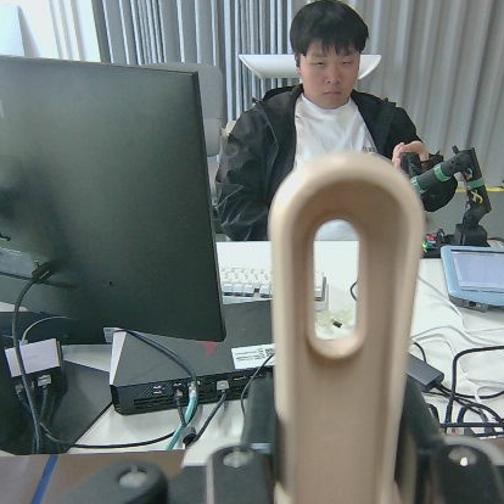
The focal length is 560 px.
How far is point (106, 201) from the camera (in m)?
0.619
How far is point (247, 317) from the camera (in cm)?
93.8
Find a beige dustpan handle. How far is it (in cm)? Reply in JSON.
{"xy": [340, 386], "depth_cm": 14.3}
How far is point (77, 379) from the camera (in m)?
0.830
